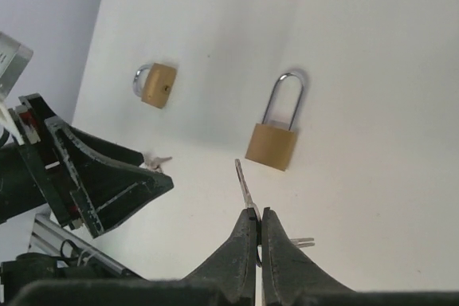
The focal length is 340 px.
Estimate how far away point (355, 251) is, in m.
0.34
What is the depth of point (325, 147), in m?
0.37
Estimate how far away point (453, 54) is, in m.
0.31
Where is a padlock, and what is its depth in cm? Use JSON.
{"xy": [273, 140], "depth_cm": 39.3}
